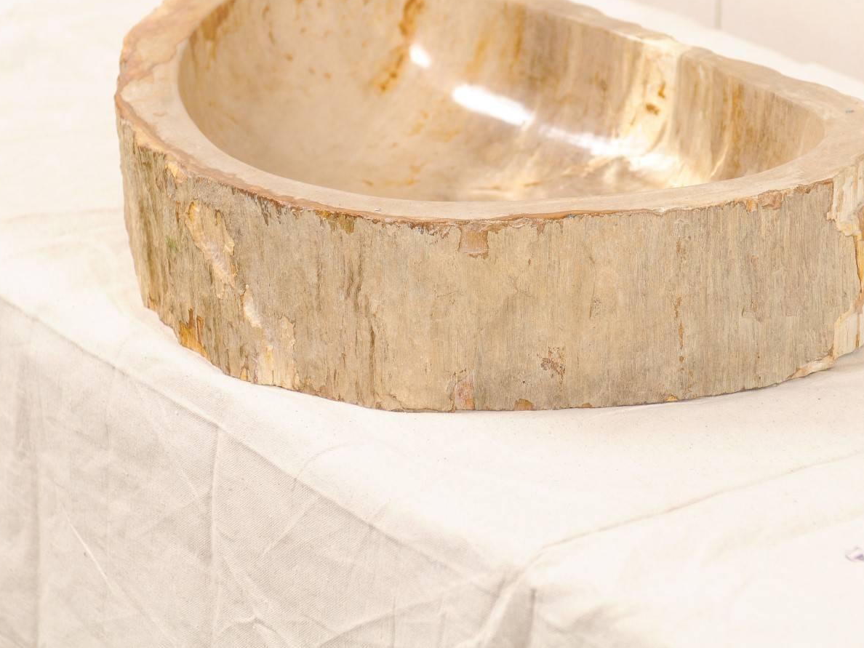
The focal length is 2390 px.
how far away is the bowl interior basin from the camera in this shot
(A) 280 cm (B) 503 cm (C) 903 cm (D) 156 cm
D
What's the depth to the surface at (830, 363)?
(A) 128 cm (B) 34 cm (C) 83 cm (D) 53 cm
A
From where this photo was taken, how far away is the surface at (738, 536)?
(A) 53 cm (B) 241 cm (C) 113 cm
C
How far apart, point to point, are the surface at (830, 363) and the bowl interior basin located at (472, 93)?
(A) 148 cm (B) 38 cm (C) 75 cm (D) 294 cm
B
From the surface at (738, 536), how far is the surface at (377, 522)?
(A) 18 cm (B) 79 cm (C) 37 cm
A
